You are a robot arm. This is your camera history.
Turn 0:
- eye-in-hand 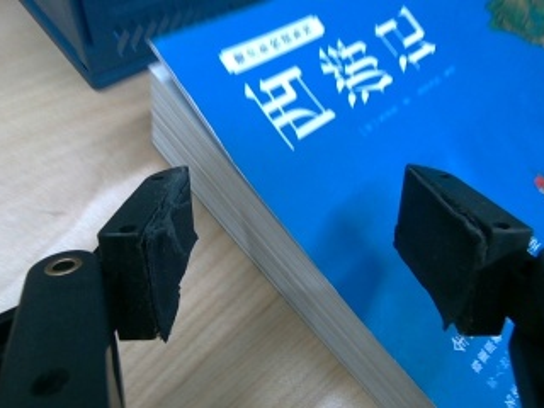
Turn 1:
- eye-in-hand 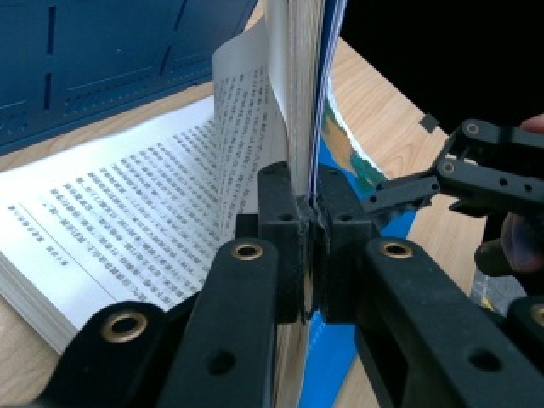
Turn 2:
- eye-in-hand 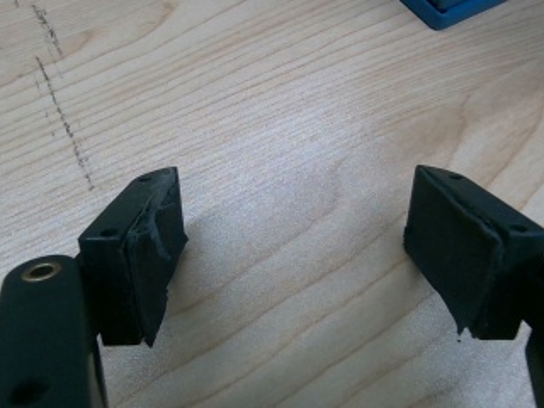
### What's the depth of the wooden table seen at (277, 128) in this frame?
123 millimetres

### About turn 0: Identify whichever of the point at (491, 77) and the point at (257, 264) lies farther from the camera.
the point at (491, 77)

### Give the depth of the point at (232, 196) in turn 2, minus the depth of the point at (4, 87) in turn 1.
-45 millimetres

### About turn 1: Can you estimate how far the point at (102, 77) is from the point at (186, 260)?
111 millimetres

